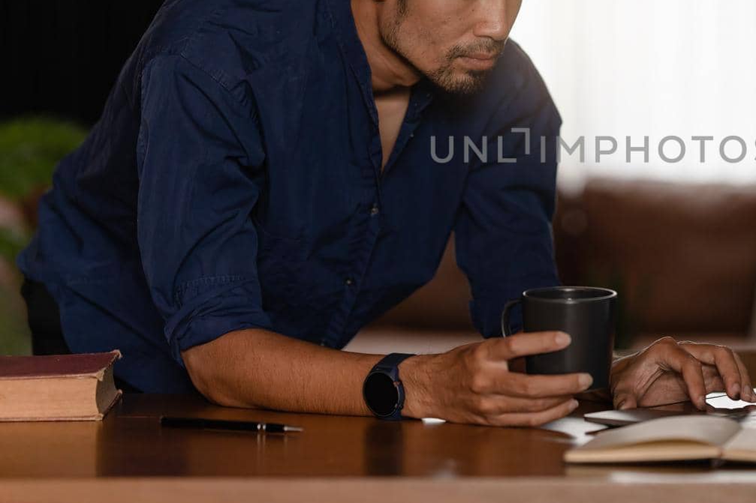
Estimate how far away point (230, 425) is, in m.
2.619
